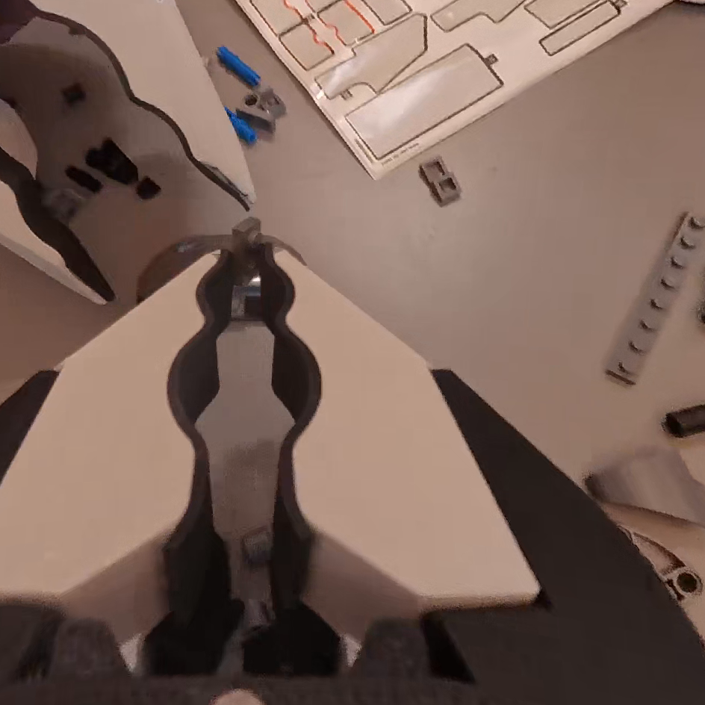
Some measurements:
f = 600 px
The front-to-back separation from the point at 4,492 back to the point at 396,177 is 15.7 cm.
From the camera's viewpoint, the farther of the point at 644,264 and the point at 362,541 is the point at 644,264.
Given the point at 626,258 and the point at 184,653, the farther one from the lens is the point at 626,258.
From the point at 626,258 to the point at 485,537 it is 16.7 cm.
